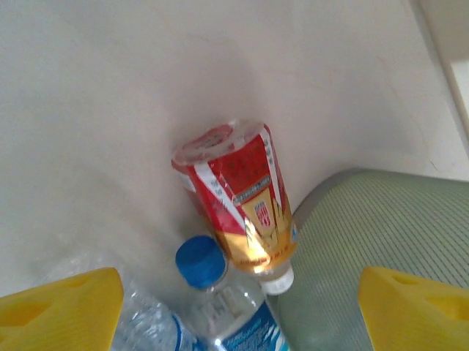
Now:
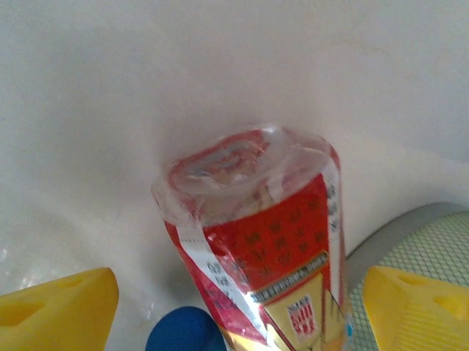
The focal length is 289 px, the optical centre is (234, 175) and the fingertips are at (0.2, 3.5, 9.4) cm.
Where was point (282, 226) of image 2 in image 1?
[244, 160]
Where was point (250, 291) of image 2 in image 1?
[233, 195]
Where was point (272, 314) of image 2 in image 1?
[246, 211]
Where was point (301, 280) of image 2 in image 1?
[258, 190]
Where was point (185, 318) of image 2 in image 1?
[196, 241]
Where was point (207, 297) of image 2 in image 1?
[211, 209]
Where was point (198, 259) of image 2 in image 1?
[206, 180]
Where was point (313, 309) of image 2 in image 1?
[267, 210]
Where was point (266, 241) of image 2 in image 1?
[237, 167]
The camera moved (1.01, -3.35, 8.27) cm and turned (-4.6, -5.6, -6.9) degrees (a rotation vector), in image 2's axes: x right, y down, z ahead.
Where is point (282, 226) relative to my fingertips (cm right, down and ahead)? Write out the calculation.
In image 1: (244, 160)
Lens distortion: small
With the camera's turn undone = (244, 160) rotated by (4.6, 5.6, 6.9) degrees = (276, 139)
Parallax in y = 139 - 226 = -87 px
Pixels from centre = 139 - 175 = -36 px
Depth = (focal length · move down - pixels from centre · move ahead) / parallax = (289 · (-3.35) - (-36) · 8.27) / (-87) = (-968.15 - (-297.72)) / (-87) = -670.43 / (-87) = 7.7 cm
Right of the camera = (x - centre x) · depth / focal length = (282 - 234) · 7.7 / 289 = 1.3 cm
Down from the camera = (y - centre y) · depth / focal length = (226 - 175) · 7.7 / 289 = 1.4 cm
From the fingertips = (right, down, depth) - fingertips = (1.3, 1.4, 7.7) - (0.2, 3.5, 9.4) = (1.1, -2.1, -1.7) cm
Would closing now pinch that exact spot? no
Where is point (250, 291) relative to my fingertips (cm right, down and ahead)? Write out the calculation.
In image 1: (233, 195)
Lens distortion: small
With the camera's turn undone = (233, 195) rotated by (4.6, 5.6, 6.9) degrees = (260, 173)
Parallax in y = 173 - 291 = -118 px
Pixels from centre = 173 - 175 = -2 px
Depth = (focal length · move down - pixels from centre · move ahead) / parallax = (289 · (-3.35) - (-2) · 8.27) / (-118) = (-968.15 - (-16.54)) / (-118) = -951.61 / (-118) = 8.1 cm
Right of the camera = (x - centre x) · depth / focal length = (250 - 234) · 8.1 / 289 = 0.4 cm
Down from the camera = (y - centre y) · depth / focal length = (291 - 175) · 8.1 / 289 = 3.3 cm
From the fingertips = (right, down, depth) - fingertips = (0.4, 3.3, 8.1) - (0.2, 3.5, 9.4) = (0.2, -0.2, -1.3) cm
Would closing now pinch that exact spot? yes
